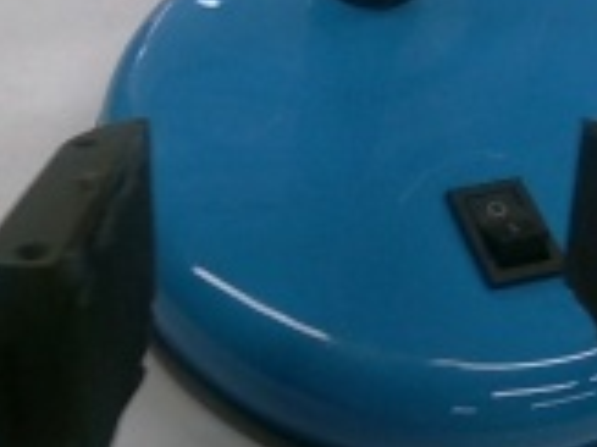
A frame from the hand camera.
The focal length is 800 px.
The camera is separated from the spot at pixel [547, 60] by seventeen centimetres.
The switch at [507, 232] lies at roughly fourteen centimetres from the camera.
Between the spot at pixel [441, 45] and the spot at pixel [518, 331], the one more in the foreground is the spot at pixel [518, 331].
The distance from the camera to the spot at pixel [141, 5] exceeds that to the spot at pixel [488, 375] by eight centimetres.
